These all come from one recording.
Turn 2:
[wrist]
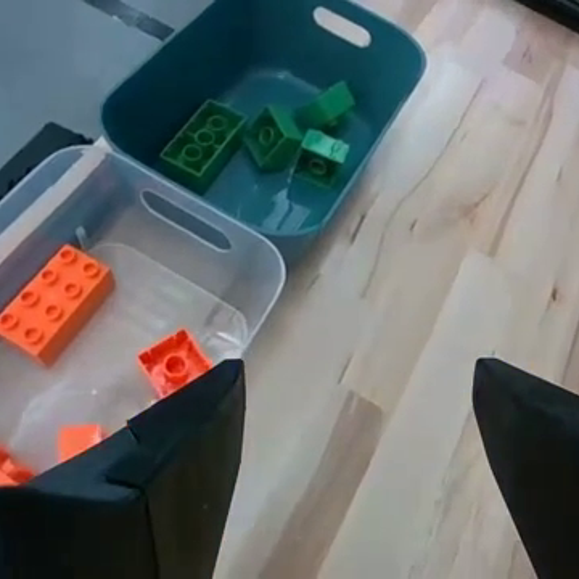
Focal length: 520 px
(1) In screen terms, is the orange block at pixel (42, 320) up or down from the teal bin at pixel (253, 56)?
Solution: down
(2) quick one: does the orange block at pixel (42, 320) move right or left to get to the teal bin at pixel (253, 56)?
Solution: right
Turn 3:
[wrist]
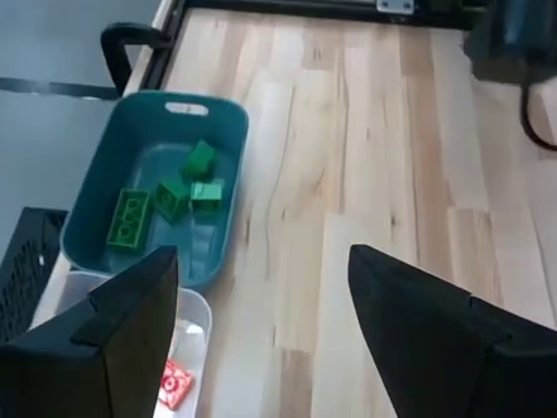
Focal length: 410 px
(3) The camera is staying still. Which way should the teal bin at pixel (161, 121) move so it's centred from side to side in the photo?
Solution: right
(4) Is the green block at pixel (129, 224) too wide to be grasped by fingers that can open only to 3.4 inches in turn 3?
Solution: no
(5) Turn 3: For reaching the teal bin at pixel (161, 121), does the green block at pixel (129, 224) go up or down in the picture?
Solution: up
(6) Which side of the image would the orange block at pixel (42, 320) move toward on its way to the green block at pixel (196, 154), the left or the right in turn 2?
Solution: right
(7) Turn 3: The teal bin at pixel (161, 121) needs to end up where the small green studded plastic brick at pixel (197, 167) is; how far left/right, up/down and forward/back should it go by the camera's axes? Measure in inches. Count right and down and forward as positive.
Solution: [+1.7, +2.1, -0.9]
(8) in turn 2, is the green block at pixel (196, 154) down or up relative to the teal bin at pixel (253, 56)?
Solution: down
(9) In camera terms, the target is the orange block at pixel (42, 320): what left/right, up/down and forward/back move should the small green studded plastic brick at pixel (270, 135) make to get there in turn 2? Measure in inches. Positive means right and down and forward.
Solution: [-4.8, +5.1, -3.3]
